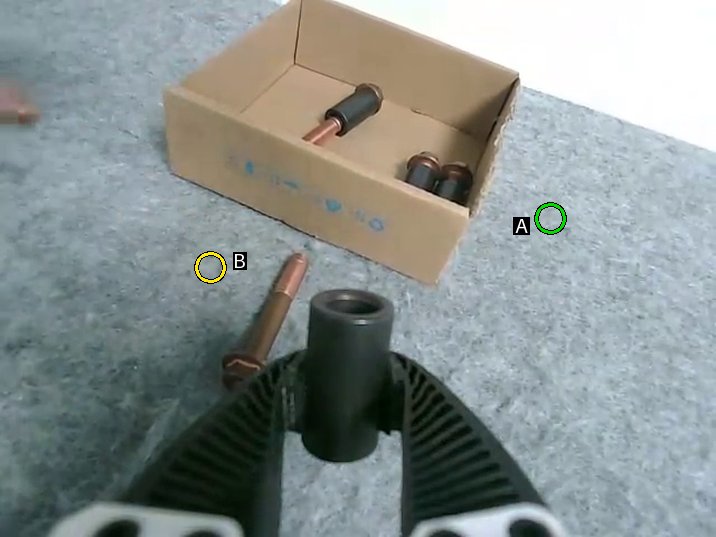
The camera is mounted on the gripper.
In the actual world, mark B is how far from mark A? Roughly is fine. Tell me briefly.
Around 20 centimetres, point to point.
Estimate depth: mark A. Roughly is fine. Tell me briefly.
The camera is 31 centimetres from mark A.
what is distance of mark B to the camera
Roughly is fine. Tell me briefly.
Mark B sits about 23 centimetres away.
